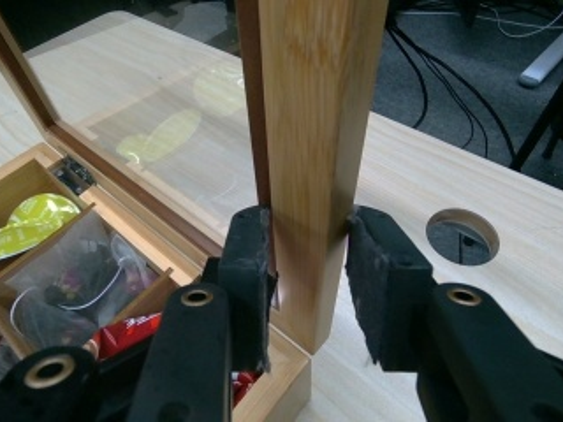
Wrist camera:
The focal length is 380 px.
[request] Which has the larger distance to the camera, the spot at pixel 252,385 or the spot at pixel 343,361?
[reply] The spot at pixel 343,361 sits farther back.
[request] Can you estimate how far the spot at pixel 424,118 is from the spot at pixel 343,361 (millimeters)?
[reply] Just about 1223 mm.
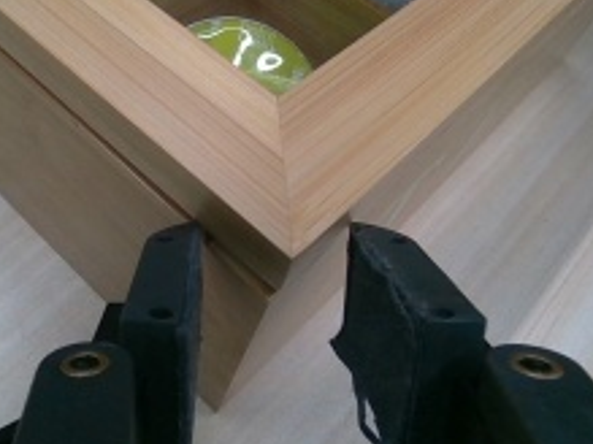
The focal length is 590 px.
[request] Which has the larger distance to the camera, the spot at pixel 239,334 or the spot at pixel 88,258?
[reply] The spot at pixel 88,258 sits farther back.
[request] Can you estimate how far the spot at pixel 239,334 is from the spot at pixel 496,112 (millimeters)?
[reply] Just about 129 mm.
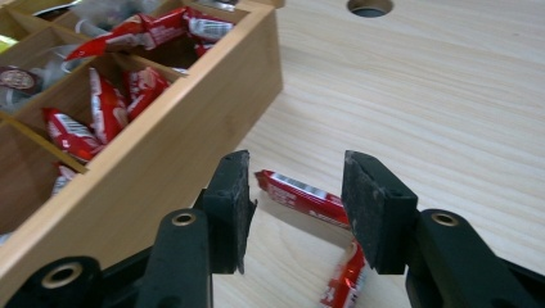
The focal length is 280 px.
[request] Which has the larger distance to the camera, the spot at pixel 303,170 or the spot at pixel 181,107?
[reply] The spot at pixel 303,170 sits farther back.
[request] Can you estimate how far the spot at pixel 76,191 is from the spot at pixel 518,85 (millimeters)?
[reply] Just about 306 mm.
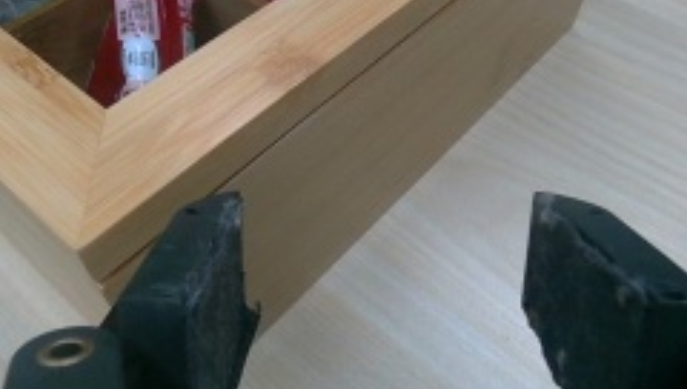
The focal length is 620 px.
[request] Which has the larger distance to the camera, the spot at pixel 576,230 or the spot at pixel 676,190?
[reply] The spot at pixel 676,190 sits farther back.
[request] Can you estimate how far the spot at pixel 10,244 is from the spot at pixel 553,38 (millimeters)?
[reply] Just about 226 mm.
